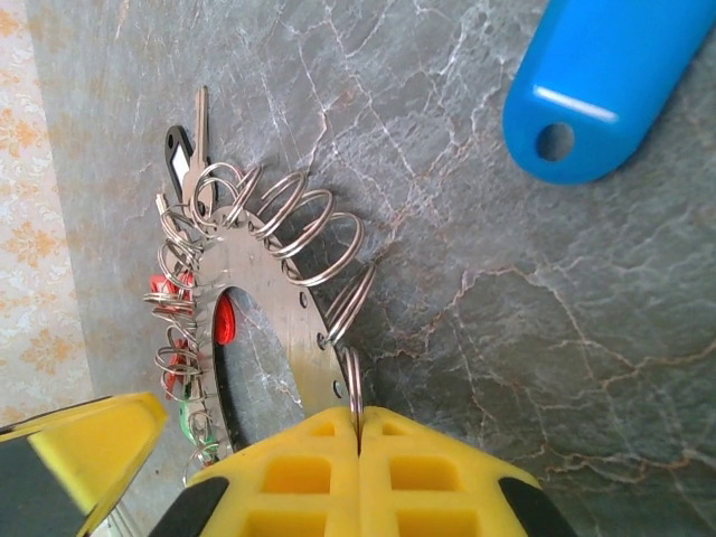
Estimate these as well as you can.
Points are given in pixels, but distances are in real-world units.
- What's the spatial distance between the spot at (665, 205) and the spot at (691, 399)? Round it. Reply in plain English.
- Straight-line distance, the spot at (665, 205) to the spot at (691, 399): 3 cm.
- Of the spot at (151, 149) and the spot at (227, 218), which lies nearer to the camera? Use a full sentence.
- Between the spot at (151, 149) and the spot at (227, 218), the lens is nearest to the spot at (227, 218).
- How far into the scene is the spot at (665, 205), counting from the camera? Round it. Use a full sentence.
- The scene depth at the spot at (665, 205) is 6 cm.
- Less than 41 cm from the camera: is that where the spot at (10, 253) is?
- no
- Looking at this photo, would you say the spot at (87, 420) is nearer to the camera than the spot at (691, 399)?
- no
